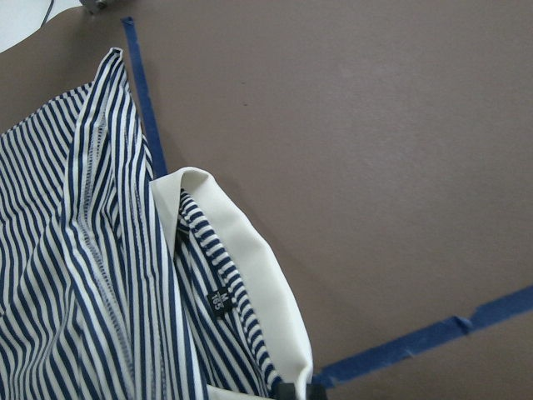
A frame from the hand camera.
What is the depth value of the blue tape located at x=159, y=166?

Approximately 27.7 centimeters

